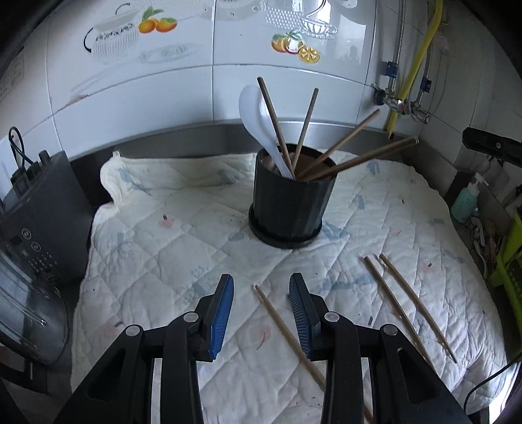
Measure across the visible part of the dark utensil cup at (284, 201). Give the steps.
Actual size ≈ 9.4 cm
Endpoints: (253, 193), (323, 213)
Apparent size = √((323 − 253)² + (213 − 193)²) = 73 px
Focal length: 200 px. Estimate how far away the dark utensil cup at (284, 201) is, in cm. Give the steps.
Distance from the camera = focal length × actual size ÷ apparent size = 200 × 9.4 ÷ 73 = 25.8 cm
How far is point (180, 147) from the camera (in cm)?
31.7
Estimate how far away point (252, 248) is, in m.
0.277
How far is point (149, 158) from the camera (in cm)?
30.8
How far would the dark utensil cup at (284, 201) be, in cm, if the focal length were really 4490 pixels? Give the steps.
Distance from the camera = focal length × actual size ÷ apparent size = 4490 × 9.4 ÷ 73 = 578.2 cm
